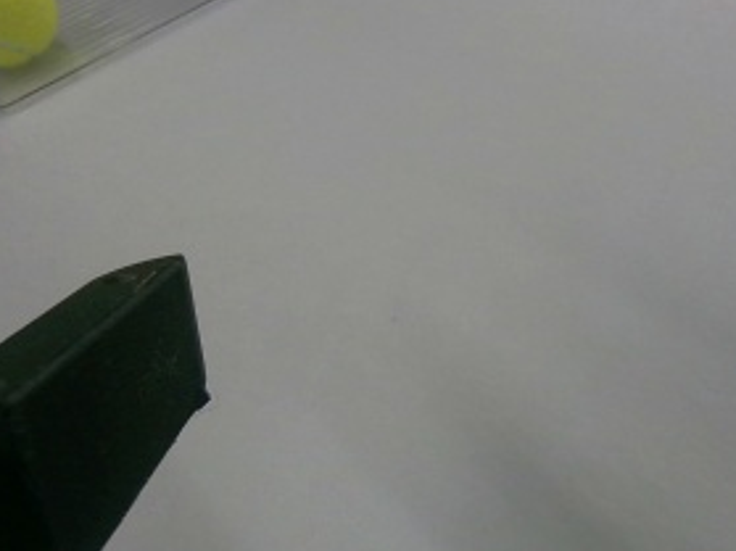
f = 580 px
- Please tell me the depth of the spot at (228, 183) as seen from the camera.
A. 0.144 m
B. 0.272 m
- B. 0.272 m
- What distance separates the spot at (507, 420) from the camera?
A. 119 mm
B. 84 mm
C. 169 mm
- C. 169 mm
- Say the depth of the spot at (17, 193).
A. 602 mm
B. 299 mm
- B. 299 mm
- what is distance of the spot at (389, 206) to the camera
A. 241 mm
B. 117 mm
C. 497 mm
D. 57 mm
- A. 241 mm
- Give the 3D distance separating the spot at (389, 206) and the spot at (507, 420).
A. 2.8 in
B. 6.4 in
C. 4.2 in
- C. 4.2 in
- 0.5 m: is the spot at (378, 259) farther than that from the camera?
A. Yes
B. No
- B. No
